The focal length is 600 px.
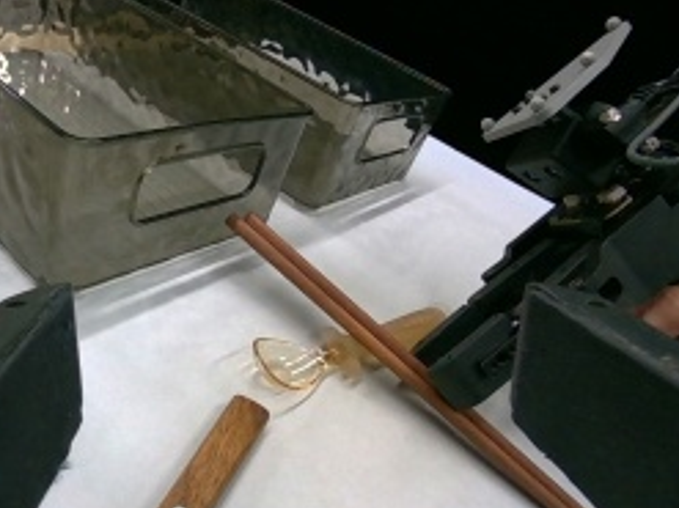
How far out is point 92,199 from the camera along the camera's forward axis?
22.2 cm

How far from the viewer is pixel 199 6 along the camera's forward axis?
22.49 inches

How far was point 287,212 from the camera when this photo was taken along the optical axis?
383 mm

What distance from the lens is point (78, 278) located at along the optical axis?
0.24m

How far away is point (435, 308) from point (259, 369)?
0.11 m

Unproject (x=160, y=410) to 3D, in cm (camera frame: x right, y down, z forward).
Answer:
(-6.7, 5.9, 21.6)

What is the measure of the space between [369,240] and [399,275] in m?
0.04

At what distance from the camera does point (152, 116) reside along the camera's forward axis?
39.3cm

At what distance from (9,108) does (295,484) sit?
0.586 feet

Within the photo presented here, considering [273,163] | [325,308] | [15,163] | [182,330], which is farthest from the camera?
[273,163]

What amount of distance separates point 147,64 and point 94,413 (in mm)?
262

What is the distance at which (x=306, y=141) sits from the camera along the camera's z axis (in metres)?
0.38

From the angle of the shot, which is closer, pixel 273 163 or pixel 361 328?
pixel 361 328

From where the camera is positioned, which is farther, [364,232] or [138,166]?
[364,232]

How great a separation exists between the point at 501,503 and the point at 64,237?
0.21 meters

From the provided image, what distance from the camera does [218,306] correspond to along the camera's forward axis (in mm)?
280

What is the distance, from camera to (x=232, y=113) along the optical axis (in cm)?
35.1

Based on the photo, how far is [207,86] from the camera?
0.36 metres

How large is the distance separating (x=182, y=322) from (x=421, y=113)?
0.851 feet

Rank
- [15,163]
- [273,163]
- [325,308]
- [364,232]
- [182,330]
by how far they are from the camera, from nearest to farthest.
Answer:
1. [15,163]
2. [182,330]
3. [325,308]
4. [273,163]
5. [364,232]

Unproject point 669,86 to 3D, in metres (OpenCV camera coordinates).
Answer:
(0.132, -0.068, 0.266)

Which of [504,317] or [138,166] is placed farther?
[504,317]

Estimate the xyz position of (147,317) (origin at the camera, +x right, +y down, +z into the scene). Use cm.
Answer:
(-8.5, 2.8, 25.4)
